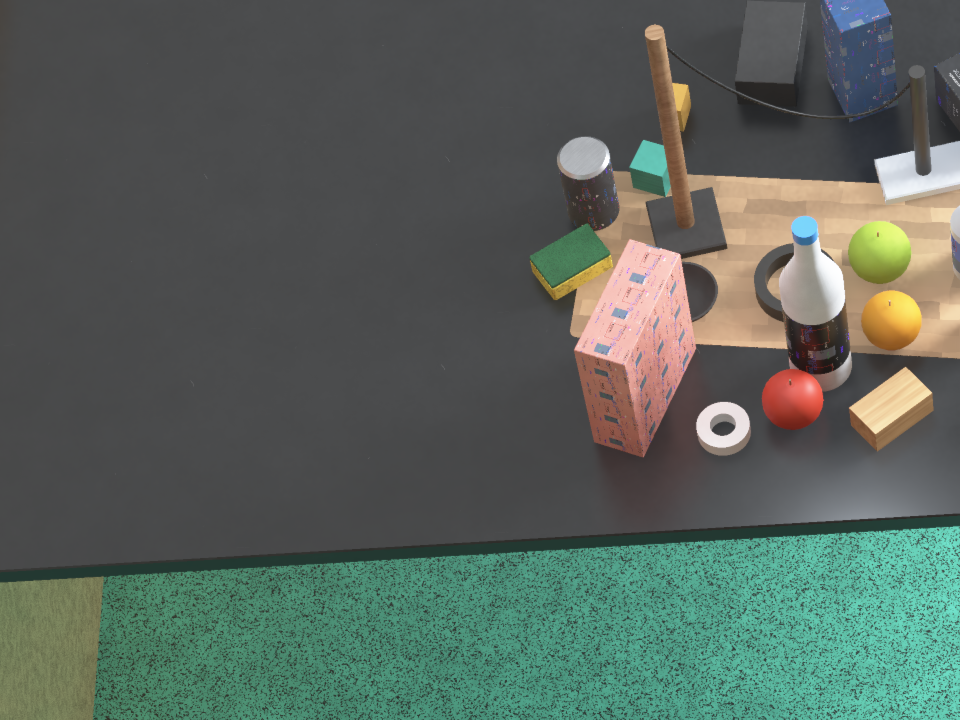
Tell me the distance from the camera to the sponge at pixel [571, 261]. (in feet)

It's roughly 15.3 feet from the lens.

i need the depth for the box at pixel [859, 54]
(in feet)

It's roughly 15.3 feet from the lens.

Distance of the spot at pixel [838, 400] from the lens? (in feet)

14.9 feet.

Which sits in front relative to the camera, the block at pixel [891, 409] or the spot at pixel [104, 642]?

It looks like the block at pixel [891, 409] is nearer.

